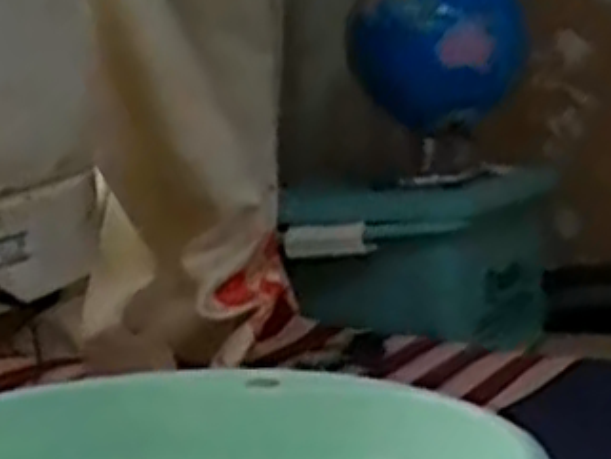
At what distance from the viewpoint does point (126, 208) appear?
954 millimetres

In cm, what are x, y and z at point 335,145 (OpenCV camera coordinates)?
(3.5, -9.6, 136.0)

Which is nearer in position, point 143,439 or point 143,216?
point 143,439

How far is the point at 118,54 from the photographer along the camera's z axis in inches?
36.21

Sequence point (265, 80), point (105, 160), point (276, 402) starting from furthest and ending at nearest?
point (265, 80)
point (105, 160)
point (276, 402)

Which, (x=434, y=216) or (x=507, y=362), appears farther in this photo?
(x=434, y=216)

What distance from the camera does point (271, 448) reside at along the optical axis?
606mm

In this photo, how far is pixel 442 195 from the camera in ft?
4.054

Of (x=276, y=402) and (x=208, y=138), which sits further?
(x=208, y=138)

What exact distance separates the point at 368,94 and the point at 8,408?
2.280 ft

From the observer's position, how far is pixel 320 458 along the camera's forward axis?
23.33 inches

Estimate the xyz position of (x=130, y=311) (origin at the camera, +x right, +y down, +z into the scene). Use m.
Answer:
(-0.143, 0.067, 0.981)

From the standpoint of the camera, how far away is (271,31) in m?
1.113

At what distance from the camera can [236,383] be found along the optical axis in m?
0.619

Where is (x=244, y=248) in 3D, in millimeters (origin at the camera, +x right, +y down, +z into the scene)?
(-48, 15, 946)

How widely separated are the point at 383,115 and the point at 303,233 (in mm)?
186

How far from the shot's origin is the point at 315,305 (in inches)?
48.26

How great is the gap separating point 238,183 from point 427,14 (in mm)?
296

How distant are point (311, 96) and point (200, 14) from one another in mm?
352

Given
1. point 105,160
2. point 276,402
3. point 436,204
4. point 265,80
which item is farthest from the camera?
point 436,204

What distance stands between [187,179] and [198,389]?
0.338 meters

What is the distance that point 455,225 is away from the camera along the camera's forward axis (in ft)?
4.111

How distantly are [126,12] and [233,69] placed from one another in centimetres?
17.0
